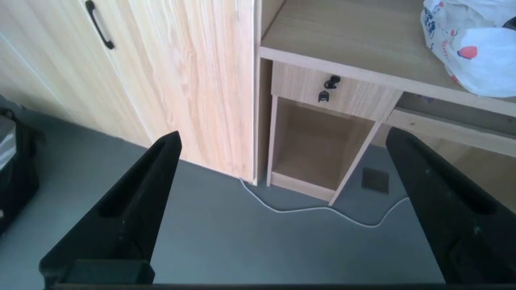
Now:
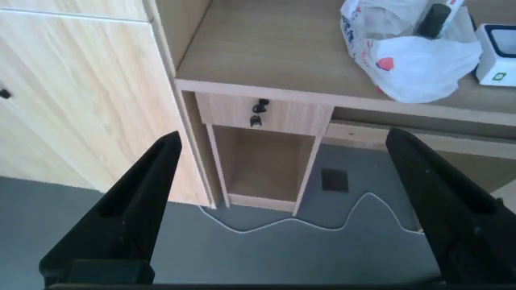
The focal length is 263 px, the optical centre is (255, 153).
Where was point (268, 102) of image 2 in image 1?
[339, 80]
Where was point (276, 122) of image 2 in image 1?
[341, 101]
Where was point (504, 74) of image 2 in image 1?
out of view
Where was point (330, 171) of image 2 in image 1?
[371, 171]
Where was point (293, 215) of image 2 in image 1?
[330, 205]
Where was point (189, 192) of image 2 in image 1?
[238, 164]
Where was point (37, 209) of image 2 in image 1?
[100, 157]
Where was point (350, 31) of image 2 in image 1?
[432, 22]
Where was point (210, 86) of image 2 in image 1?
[290, 57]
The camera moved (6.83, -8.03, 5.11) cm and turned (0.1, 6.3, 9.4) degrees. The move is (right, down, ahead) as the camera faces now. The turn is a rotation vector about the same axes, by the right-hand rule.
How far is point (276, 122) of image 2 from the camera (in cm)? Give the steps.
In image 1: (341, 101)
Lens distortion: small
With the camera's turn undone = (341, 101) rotated by (-0.1, -6.3, -9.4) degrees = (301, 92)
Disparity in y = 92 - 122 = -30 px
Pixels from centre = 92 - 153 = -61 px
Depth = (focal length · move down - pixels from centre · move ahead) / disparity = (263 · (-8.03) - (-61) · 5.11) / (-30) = (-2111.89 - (-311.71)) / (-30) = -1800.18 / (-30) = 60.0 cm
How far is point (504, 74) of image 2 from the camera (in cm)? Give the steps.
In image 1: out of view, so can't triangulate
Estimated depth ≈ 49.6 cm
